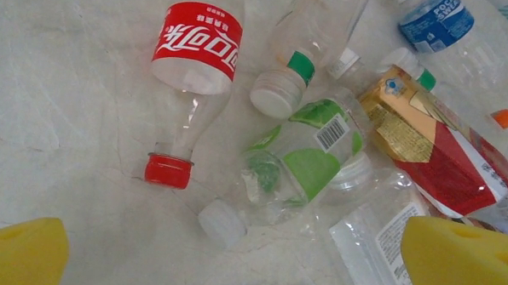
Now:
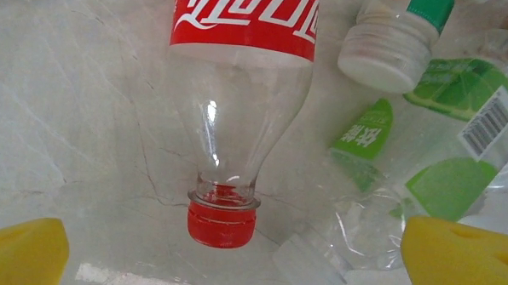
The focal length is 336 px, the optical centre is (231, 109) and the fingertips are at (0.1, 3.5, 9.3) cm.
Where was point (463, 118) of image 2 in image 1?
[316, 126]
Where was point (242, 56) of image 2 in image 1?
[193, 67]
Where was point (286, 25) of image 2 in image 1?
[218, 55]
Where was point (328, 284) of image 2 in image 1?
[236, 229]
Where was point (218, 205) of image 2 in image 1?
[168, 157]
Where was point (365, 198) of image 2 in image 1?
[260, 168]
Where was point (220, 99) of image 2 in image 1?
[177, 92]
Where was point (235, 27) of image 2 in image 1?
[191, 51]
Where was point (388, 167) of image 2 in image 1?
[274, 149]
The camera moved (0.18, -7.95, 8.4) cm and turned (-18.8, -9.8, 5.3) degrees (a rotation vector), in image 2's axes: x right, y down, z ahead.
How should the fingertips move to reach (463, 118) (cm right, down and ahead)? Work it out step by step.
Same point in image 1: (316, 126)
Lens distortion: small
Without the rotation = (316, 126) rotated by (18.8, 9.8, -5.3) degrees = (382, -1)
Parallax in y = -1 - 118 = -119 px
Pixels from centre = -1 - 109 = -110 px
Depth = (focal length * move down - pixels from centre * move ahead) / parallax = (336 * (-7.95) - (-110) * 8.4) / (-119) = (-2671.2 - (-924)) / (-119) = -1747.2 / (-119) = 14.7 cm
Right of the camera: about 10.3 cm
Down from the camera: about 0.4 cm
From the fingertips = (right, down, depth) - fingertips = (10.3, 0.4, 14.7) - (0.1, 3.5, 9.3) = (10.2, -3.1, 5.4) cm
Between the fingers? no
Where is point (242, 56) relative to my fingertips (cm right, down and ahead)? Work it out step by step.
Same point in image 1: (193, 67)
Lens distortion: small
Without the rotation = (193, 67) rotated by (18.8, 9.8, -5.3) degrees = (241, -52)
Parallax in y = -52 - 56 = -108 px
Pixels from centre = -52 - 109 = -161 px
Depth = (focal length * move down - pixels from centre * move ahead) / parallax = (336 * (-7.95) - (-161) * 8.4) / (-108) = (-2671.2 - (-1352.4)) / (-108) = -1318.8 / (-108) = 12.2 cm
Right of the camera = (x - centre x) * depth / focal length = (242 - 231) * 12.2 / 336 = 0.4 cm
Down from the camera = (y - centre y) * depth / focal length = (56 - 109) * 12.2 / 336 = -1.9 cm
From the fingertips = (right, down, depth) - fingertips = (0.4, -1.9, 12.2) - (0.1, 3.5, 9.3) = (0.3, -5.4, 2.9) cm
Between the fingers? no
